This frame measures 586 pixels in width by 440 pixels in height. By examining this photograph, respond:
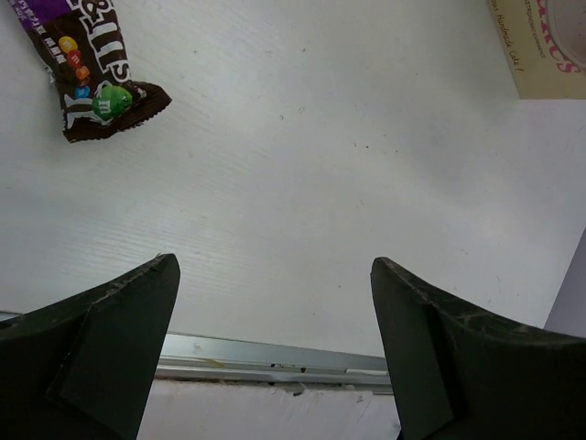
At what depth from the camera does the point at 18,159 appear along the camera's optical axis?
8.12 inches

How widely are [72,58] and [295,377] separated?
0.328 meters

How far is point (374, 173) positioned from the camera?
1.150 feet

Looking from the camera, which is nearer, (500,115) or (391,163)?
(391,163)

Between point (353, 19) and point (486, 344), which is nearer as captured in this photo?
point (486, 344)

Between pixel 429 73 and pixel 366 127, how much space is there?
9.6 cm

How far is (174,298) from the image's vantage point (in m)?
0.146

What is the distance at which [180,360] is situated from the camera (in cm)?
29.4

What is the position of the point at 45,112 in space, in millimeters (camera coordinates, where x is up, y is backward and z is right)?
(65, -207, -140)

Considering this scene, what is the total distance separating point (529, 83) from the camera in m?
0.424

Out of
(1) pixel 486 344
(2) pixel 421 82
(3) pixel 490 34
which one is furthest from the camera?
(3) pixel 490 34

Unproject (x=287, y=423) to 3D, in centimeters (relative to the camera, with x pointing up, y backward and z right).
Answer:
(-20.5, -36.6, 0.1)

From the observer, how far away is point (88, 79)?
19.4 centimetres

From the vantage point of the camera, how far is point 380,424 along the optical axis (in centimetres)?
45.0

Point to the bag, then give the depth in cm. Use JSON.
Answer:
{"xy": [549, 45], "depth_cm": 36.3}

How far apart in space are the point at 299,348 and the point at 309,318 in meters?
0.033

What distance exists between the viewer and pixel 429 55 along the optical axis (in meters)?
0.352

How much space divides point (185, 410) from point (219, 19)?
30.5 centimetres

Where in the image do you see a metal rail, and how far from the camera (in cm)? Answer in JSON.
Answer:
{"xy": [276, 362], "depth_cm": 34.8}
